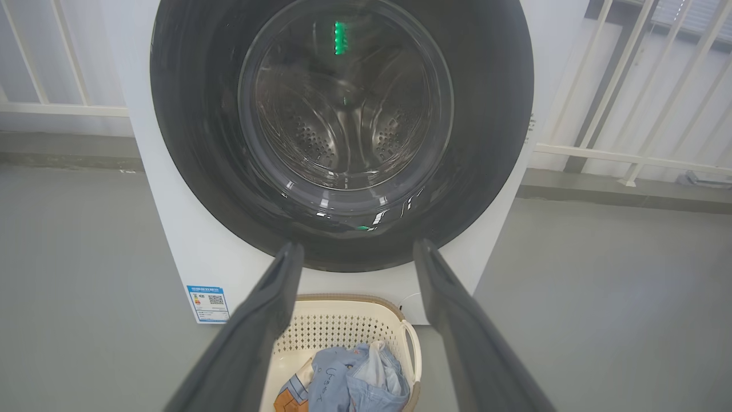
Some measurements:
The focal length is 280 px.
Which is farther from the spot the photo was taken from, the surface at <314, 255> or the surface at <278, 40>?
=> The surface at <314, 255>.
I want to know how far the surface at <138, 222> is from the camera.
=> About 86.6 cm.
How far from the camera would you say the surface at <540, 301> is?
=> About 74.7 cm.
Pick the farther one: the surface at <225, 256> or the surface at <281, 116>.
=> The surface at <225, 256>.
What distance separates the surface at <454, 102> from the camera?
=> About 36.7 cm.
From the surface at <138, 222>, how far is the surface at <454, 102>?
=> About 99.2 cm.
